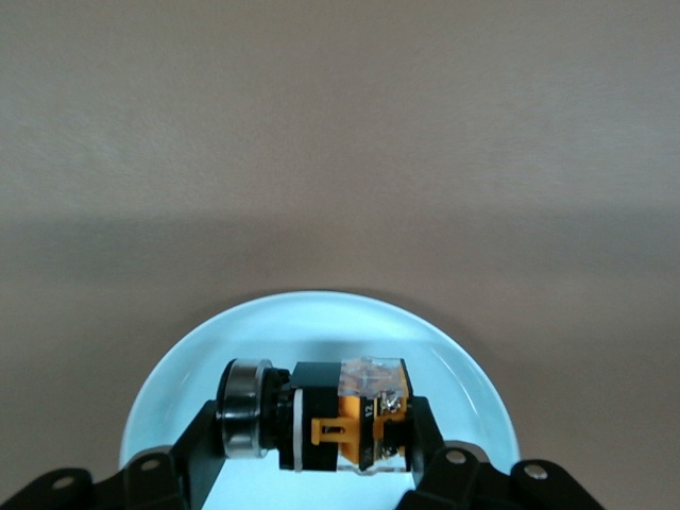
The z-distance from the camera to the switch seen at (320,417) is 13.4 cm.
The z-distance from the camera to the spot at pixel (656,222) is 18.5 cm.
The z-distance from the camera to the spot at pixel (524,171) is 18.3 cm.
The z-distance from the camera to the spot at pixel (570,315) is 19.2 cm.
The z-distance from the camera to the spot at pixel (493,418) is 18.8 cm.
